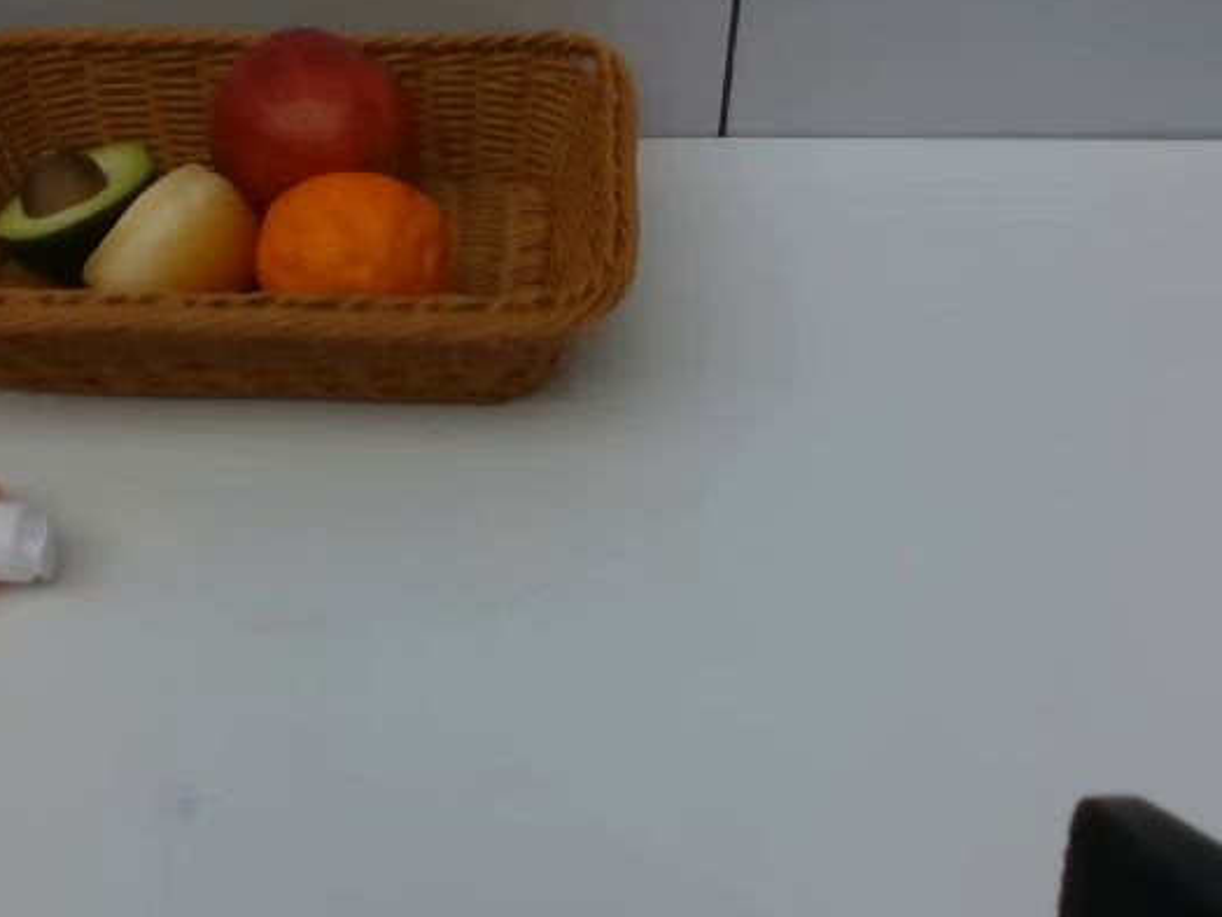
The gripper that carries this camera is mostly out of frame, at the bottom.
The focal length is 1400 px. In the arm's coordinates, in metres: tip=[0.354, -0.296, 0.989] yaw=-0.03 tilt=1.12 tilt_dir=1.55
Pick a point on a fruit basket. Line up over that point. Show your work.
Fruit basket: pixel (232, 337)
Where the gripper would land: below the image
Offset right in the image ≈ -0.091 m
Offset up in the image ≈ 0.317 m
Image right, in the arm's axes = (cos(yaw), sin(yaw)) = (cos(-0.03), sin(-0.03)) = (1.000, -0.030)
Image up, in the arm's axes = (-sin(yaw), cos(yaw)) = (0.030, 1.000)
Move = offset right × image right + offset up × image up = -0.091 × (1.000, -0.030) + 0.317 × (0.030, 1.000) = (-0.081, 0.320) m
New position = tip + move = (0.354, -0.296) + (-0.081, 0.320) = (0.273, 0.024) m
Distance to move = √((-0.081)² + 0.320²) = 0.330 m
Already lined up (within 0.02 m)? 0.330 ≥ 0.02, so no
